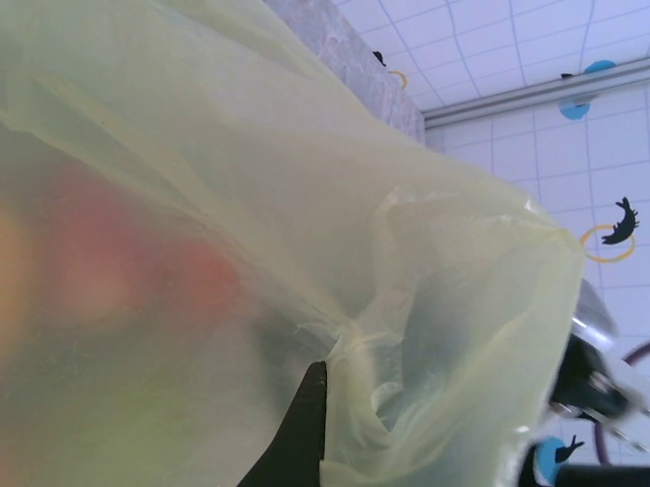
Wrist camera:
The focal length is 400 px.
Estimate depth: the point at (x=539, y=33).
Close to 0.595 metres.
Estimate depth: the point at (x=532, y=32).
Close to 0.592 metres.
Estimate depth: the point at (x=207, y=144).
Close to 0.269 metres.
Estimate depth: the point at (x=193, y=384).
Close to 0.233 metres.
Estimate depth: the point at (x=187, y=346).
Close to 0.235 metres.
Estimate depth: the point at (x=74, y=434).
Close to 0.180 metres.
